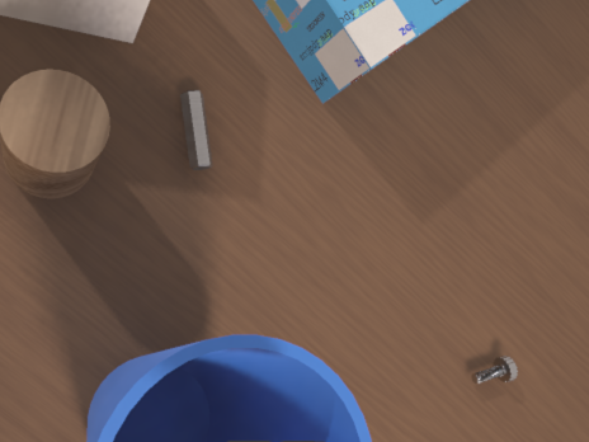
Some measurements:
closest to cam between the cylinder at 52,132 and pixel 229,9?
cylinder at 52,132
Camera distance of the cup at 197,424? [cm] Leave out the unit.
24.5
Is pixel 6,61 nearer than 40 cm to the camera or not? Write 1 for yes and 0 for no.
1
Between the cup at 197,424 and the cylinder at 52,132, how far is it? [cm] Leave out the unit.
12.2
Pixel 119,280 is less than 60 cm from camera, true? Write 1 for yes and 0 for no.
1
